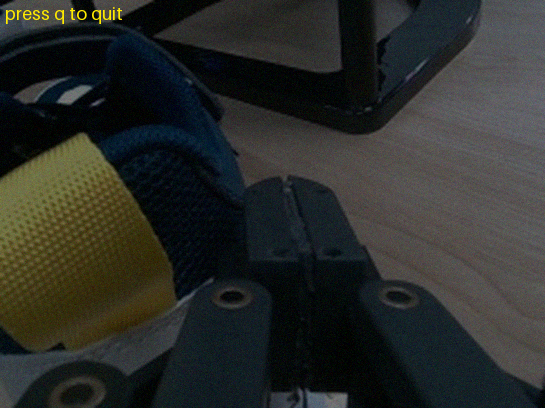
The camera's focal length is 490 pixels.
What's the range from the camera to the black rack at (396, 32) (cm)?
The camera is 29.7 centimeters from the black rack at (396, 32).
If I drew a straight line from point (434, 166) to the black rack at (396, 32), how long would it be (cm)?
About 11.7 centimeters.
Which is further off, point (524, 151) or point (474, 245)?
The farther one is point (524, 151).
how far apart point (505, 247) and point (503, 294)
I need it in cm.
My estimate is 2.2 centimeters.
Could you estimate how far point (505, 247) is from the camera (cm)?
It's about 18.1 centimeters away.
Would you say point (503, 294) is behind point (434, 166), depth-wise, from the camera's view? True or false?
false
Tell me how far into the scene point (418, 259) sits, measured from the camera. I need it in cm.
Looks like 18.3 centimeters.
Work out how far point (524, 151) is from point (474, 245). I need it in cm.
Estimated: 6.3 centimeters.
